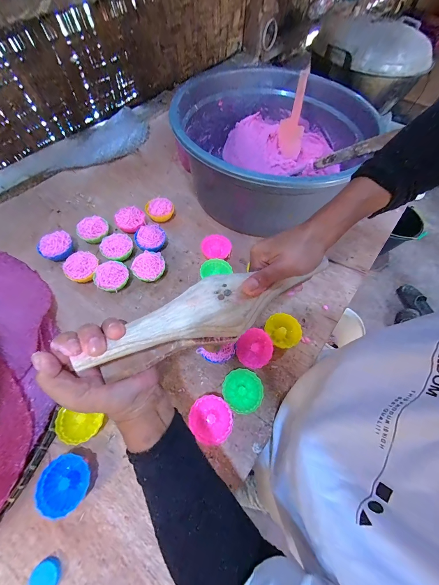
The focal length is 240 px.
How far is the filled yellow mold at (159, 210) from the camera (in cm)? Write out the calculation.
Edges: (144, 210), (174, 210)
Actual span ≈ 6.8 cm
Span in the image = 174 - 144 = 30 px
Distance = focal length × actual span / span in the image = 240 × 6.8 / 30 = 54.4 cm
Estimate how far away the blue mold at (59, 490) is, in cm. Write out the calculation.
Edges: (62, 454), (62, 518)
Actual span ≈ 8.3 cm
Span in the image = 518 - 454 = 64 px
Distance = focal length × actual span / span in the image = 240 × 8.3 / 64 = 31.1 cm
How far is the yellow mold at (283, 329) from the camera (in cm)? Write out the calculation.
Edges: (264, 330), (302, 330)
Actual span ≈ 6.8 cm
Span in the image = 302 - 264 = 38 px
Distance = focal length × actual span / span in the image = 240 × 6.8 / 38 = 42.9 cm
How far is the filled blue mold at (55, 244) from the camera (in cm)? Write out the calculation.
Edges: (36, 246), (74, 246)
Actual span ≈ 7.5 cm
Span in the image = 74 - 36 = 38 px
Distance = focal length × actual span / span in the image = 240 × 7.5 / 38 = 47.4 cm
